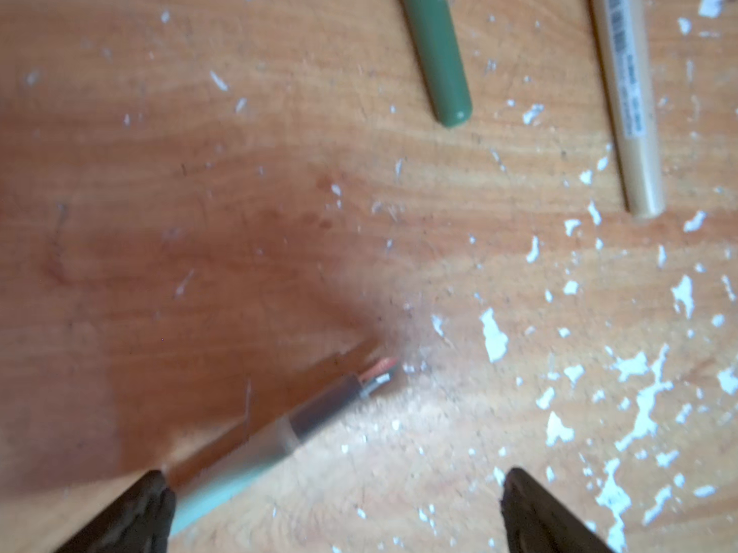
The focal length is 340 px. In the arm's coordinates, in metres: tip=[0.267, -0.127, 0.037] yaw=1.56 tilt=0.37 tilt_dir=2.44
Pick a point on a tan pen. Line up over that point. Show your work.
Tan pen: pixel (633, 110)
Where the gripper would land: (309, 433)
Gap right in the picture ≈ 0.111 m
Gap up in the picture ≈ 0.103 m
Picture right, in the arm's axes = (cos(yaw), sin(yaw)) = (cos(1.56), sin(1.56)) = (0.011, 1.000)
Picture up, in the arm's axes = (-sin(yaw), cos(yaw)) = (-1.000, 0.011)
Move = gap right × picture right + gap up × picture up = 0.111 × (0.011, 1.000) + 0.103 × (-1.000, 0.011) = (-0.102, 0.112) m
Target = tip + move = (0.267, -0.127) + (-0.102, 0.112) = (0.165, -0.015) m
Distance to move = √((-0.102)² + 0.112²) = 0.151 m
Already lined up (within 0.02 m)? 0.151 ≥ 0.02, so no
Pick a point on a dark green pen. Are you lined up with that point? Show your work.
Dark green pen: pixel (443, 89)
Where the gripper would land: (309, 433)
Gap right in the picture ≈ 0.039 m
Gap up in the picture ≈ 0.104 m
Picture right, in the arm's axes = (cos(yaw), sin(yaw)) = (cos(1.56), sin(1.56)) = (0.011, 1.000)
Picture up, in the arm's axes = (-sin(yaw), cos(yaw)) = (-1.000, 0.011)
Move = gap right × picture right + gap up × picture up = 0.039 × (0.011, 1.000) + 0.104 × (-1.000, 0.011) = (-0.104, 0.040) m
Target = tip + move = (0.267, -0.127) + (-0.104, 0.040) = (0.163, -0.087) m
Distance to move = √((-0.104)² + 0.040²) = 0.111 m
Lined up (within 0.02 m)? 0.111 ≥ 0.02, so no
